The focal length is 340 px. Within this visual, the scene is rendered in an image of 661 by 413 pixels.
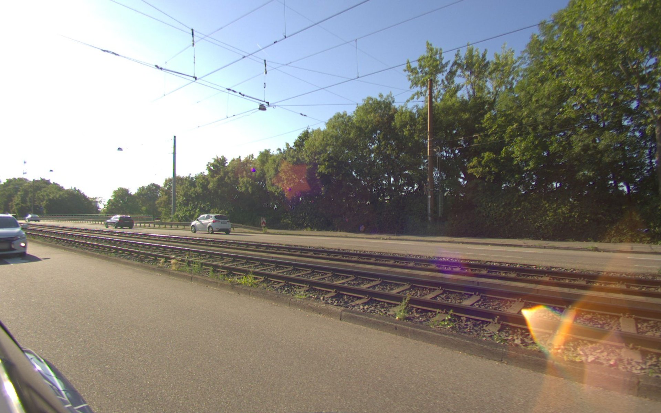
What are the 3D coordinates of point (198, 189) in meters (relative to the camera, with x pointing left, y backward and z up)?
(15.50, -42.08, 1.86)

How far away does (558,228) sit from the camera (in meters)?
20.6

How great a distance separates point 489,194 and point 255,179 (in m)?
24.0

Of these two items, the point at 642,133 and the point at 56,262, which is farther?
the point at 642,133

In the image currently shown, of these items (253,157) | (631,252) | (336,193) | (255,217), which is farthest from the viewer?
(253,157)

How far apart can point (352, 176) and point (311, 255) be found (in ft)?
59.9

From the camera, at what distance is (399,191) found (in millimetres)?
29582

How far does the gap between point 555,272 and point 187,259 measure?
410 inches

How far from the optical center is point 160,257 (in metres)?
10.8

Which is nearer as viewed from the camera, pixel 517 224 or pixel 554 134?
pixel 517 224

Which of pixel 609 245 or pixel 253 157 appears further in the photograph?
pixel 253 157

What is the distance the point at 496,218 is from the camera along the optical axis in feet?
75.4

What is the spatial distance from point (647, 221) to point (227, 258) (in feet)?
70.5

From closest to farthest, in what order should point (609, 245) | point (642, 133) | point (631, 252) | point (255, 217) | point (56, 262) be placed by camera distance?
point (56, 262)
point (631, 252)
point (609, 245)
point (642, 133)
point (255, 217)

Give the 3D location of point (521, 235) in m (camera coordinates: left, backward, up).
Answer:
(-12.43, -21.81, -1.88)

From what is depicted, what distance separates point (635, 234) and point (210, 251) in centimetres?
2164

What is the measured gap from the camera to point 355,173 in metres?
30.4

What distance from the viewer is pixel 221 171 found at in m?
42.4

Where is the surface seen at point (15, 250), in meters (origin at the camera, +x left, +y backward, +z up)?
(11.87, -13.15, -1.68)

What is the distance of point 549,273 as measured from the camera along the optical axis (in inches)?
315

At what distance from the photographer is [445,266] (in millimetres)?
9505

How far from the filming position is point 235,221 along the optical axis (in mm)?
27076

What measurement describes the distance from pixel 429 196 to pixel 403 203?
388 cm
